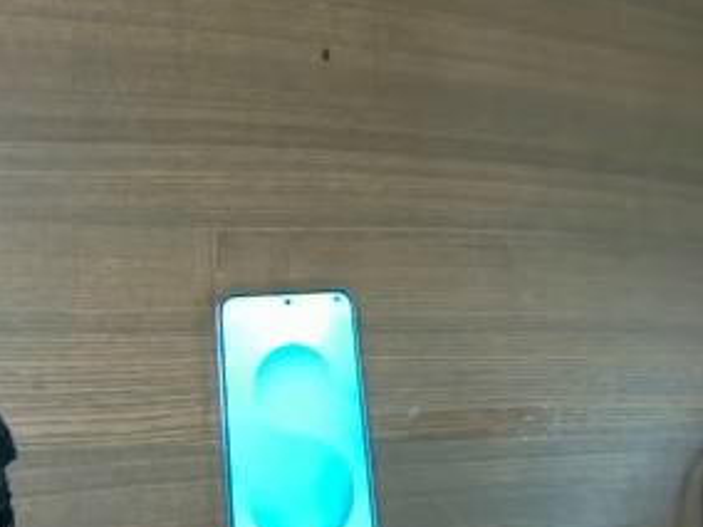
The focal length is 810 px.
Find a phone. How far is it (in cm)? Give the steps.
Position in the image: (298, 441)
Edge pixels: (227, 459), (370, 450)
Span in the image = √((370 - 227)² + (459 - 450)²) = 143 px
Actual span ≈ 6.9 cm
Depth = focal length × actual span / span in the image = 810 × 6.9 / 143 = 39.1 cm
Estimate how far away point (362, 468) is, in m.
0.387
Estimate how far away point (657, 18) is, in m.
0.569
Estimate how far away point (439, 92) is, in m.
0.480
